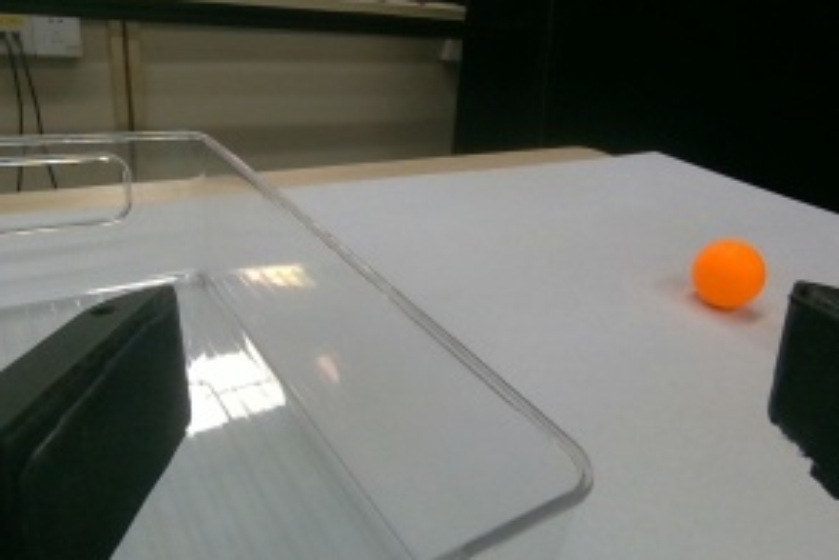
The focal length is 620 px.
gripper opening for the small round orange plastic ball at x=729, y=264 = 4 cm
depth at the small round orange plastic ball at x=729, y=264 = 35 cm
